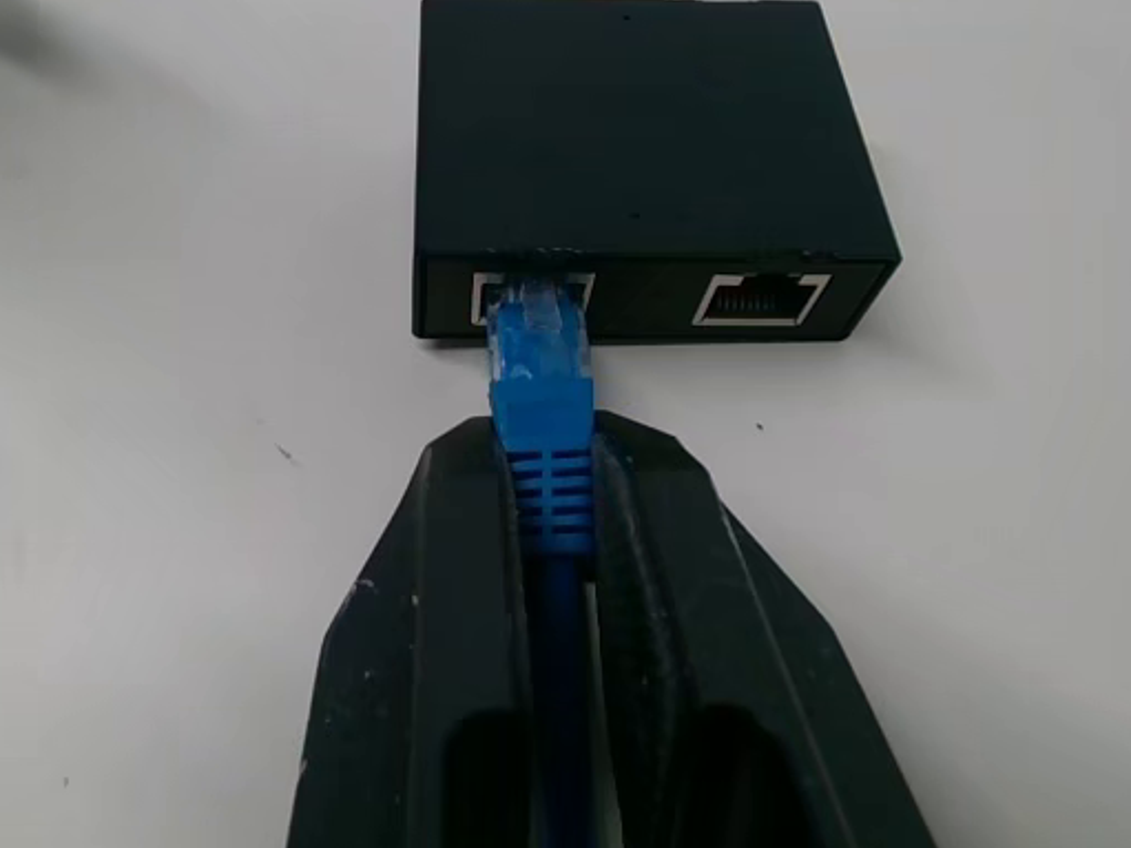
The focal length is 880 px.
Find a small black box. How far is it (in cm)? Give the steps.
Location: (642, 125)
Endpoints: (417, 170), (873, 170)
Size in the image = 873 - 417 = 456 px
Actual size ≈ 5.4 cm
Depth = focal length · actual size / size in the image = 880 · 5.4 / 456 = 10.4 cm
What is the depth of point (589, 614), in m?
0.087
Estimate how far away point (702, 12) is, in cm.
11.5
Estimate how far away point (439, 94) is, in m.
0.109
